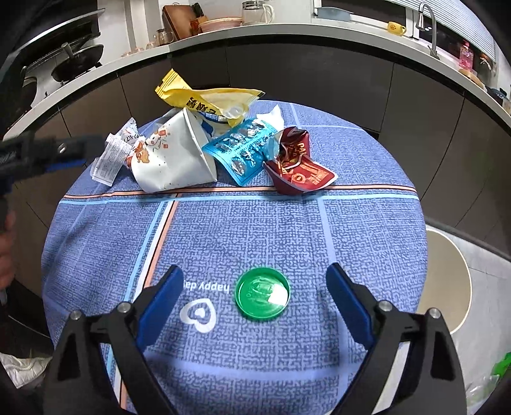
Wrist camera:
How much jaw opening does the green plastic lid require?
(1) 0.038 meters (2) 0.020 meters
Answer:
1
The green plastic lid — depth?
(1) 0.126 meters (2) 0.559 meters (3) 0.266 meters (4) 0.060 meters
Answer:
1
